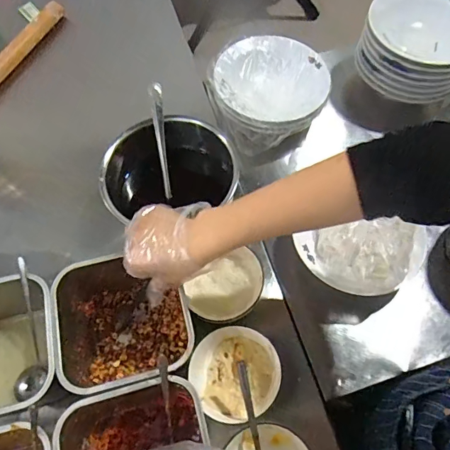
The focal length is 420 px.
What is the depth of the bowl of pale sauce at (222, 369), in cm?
54.5
